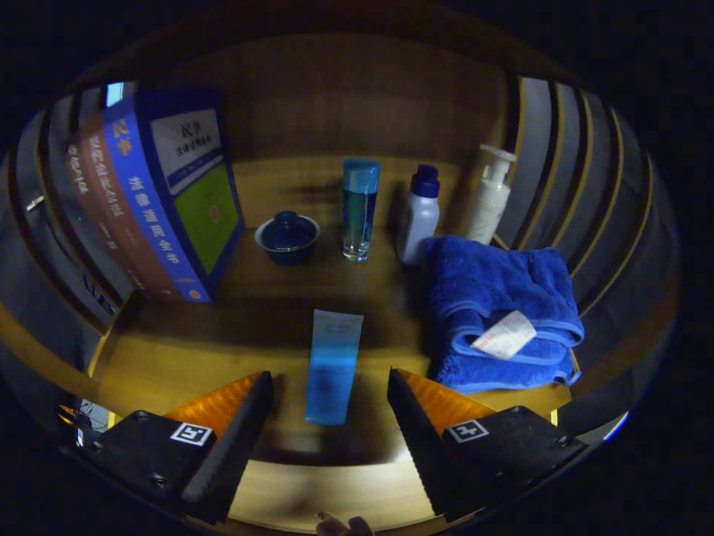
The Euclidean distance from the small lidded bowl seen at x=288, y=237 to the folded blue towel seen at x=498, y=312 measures 8.8 inches.
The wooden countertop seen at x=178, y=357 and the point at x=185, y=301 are 3.3 inches apart.
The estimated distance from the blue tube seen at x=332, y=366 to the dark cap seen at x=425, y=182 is 8.6 inches.
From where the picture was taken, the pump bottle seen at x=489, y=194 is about 9.7 inches away.
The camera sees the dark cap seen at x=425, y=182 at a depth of 8.9 inches.
